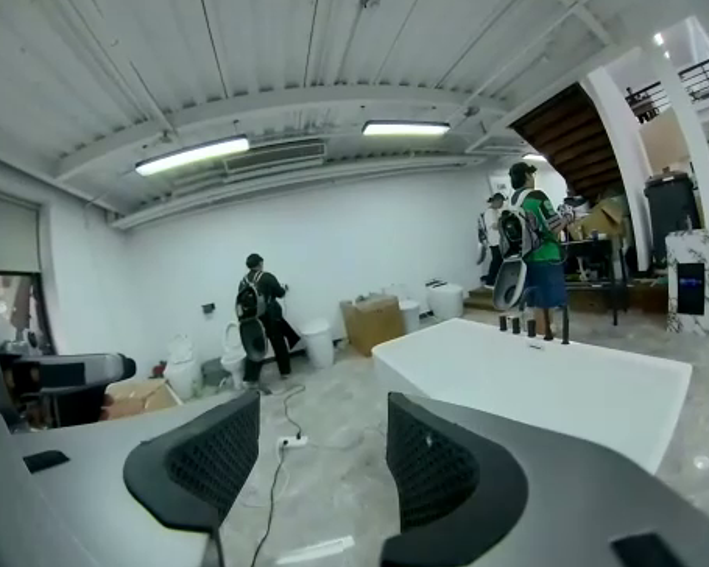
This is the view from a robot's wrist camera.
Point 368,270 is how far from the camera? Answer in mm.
3699 millimeters
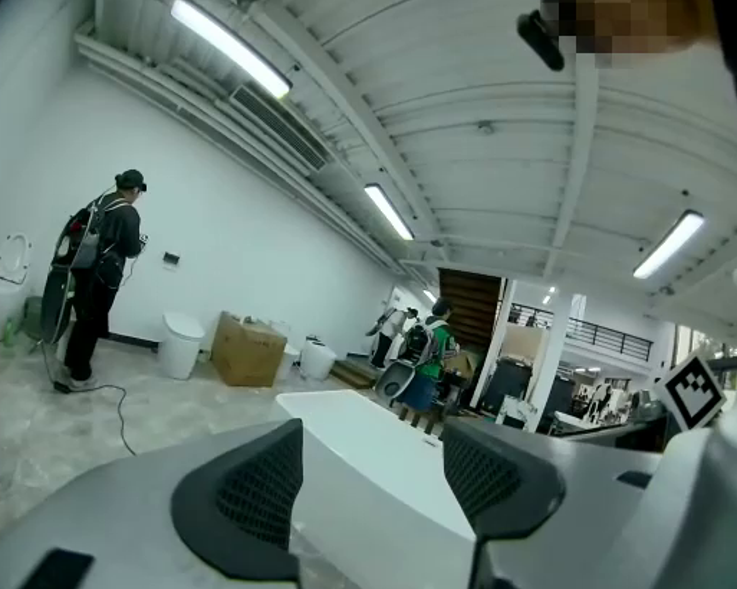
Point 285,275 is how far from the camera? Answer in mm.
3175 millimeters
